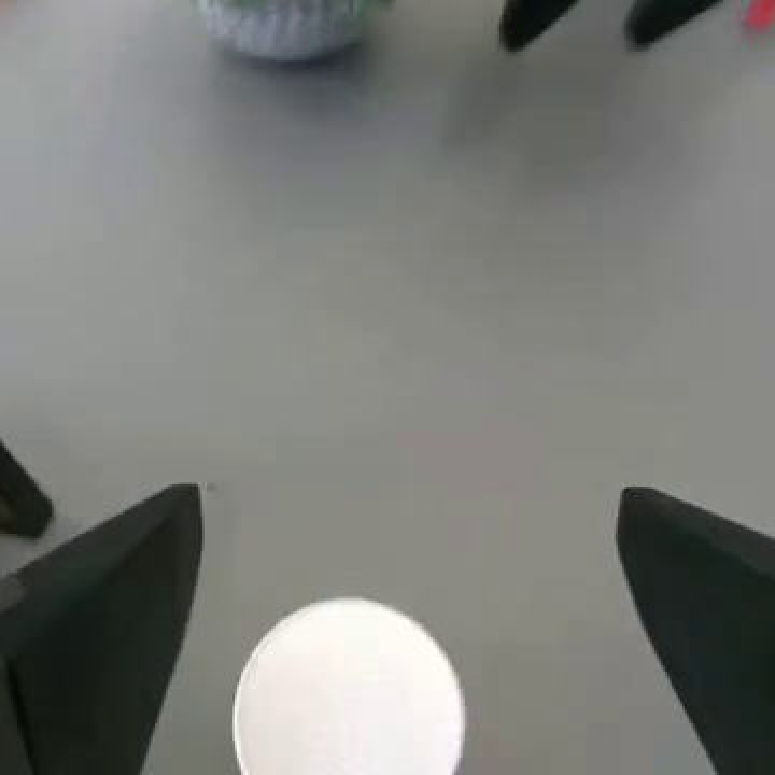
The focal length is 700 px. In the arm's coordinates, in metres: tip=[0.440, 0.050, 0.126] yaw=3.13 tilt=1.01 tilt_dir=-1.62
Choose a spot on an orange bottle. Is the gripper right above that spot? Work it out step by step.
Orange bottle: at (349, 689)
Spot straight below the gripper: (386, 619)
Gap right in the image ≈ -0.008 m
Gap up in the image ≈ -0.014 m
Image right, in the arm's axes = (cos(yaw), sin(yaw)) = (cos(3.13), sin(3.13)) = (-1.000, 0.012)
Image up, in the arm's axes = (-sin(yaw), cos(yaw)) = (-0.012, -1.000)
Move = gap right × image right + gap up × image up = -0.008 × (-1.000, 0.012) + (-0.014) × (-0.012, -1.000) = (0.008, 0.014) m
Target = tip + move = (0.440, 0.050) + (0.008, 0.014) = (0.448, 0.064) m
Distance to move = √(0.008² + 0.014²) = 0.016 m
Lined up (within 0.02 m)? 0.016 < 0.02, so yes
